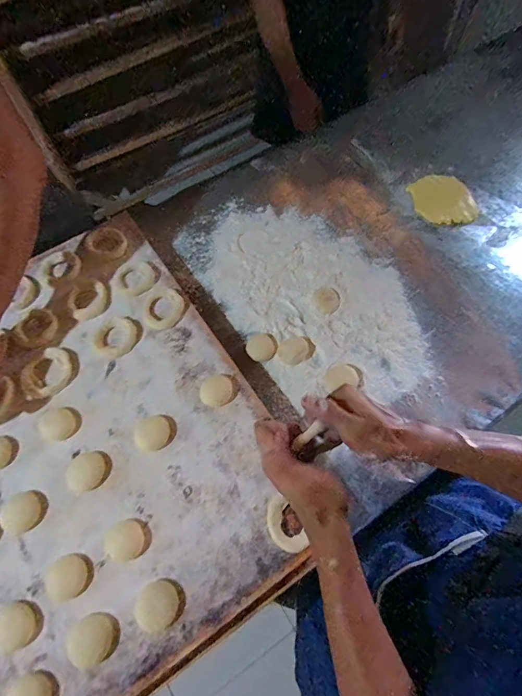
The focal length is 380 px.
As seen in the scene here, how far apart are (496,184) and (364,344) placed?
432 millimetres

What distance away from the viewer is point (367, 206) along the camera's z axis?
701 millimetres

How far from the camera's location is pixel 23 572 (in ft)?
1.45

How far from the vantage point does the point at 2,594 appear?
43.4cm

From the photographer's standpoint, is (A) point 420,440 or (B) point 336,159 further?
(B) point 336,159

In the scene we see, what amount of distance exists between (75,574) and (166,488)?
0.14m

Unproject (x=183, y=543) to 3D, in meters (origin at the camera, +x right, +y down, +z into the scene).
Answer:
(-0.093, 0.233, 0.453)

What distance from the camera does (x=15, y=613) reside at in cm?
42.8

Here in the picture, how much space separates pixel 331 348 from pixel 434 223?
30.8 cm

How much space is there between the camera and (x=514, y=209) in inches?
27.25

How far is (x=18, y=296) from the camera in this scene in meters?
0.59

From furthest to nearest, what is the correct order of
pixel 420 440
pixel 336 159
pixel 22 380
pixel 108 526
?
pixel 336 159 > pixel 22 380 > pixel 108 526 > pixel 420 440

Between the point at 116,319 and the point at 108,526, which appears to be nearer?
the point at 108,526

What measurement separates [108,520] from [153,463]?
83 mm

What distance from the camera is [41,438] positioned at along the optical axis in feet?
1.66

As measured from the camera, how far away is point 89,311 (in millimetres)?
581

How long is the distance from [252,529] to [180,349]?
0.853 feet

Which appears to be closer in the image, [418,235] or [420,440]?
[420,440]

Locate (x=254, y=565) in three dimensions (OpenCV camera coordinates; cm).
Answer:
(-0.8, 25.3, 44.3)

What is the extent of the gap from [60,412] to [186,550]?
249mm

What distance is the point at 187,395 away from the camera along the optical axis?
1.729ft

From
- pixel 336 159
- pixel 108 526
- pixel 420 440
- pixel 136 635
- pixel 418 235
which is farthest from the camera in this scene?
pixel 336 159

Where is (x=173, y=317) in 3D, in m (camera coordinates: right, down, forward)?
(-0.132, -0.046, 0.570)
